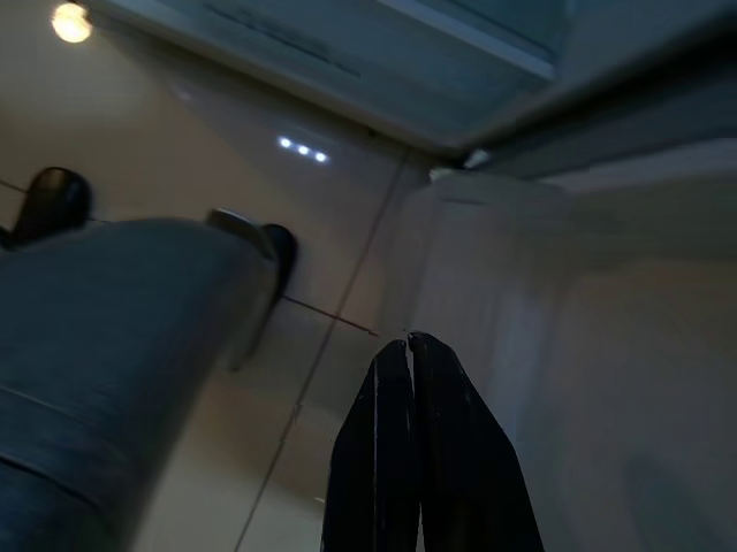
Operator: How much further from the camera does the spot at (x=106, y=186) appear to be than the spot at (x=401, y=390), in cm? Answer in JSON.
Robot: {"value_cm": 51.5}
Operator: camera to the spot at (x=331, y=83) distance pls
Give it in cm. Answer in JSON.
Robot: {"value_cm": 51.6}
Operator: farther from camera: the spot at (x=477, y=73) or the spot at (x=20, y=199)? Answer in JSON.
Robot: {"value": "spot at (x=20, y=199)"}
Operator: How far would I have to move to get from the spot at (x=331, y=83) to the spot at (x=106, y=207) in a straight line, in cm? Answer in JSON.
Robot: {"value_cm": 34.0}
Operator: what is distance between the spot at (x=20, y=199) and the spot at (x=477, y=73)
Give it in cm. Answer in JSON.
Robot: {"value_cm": 58.4}
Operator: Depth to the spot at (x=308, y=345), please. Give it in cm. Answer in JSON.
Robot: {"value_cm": 64.8}
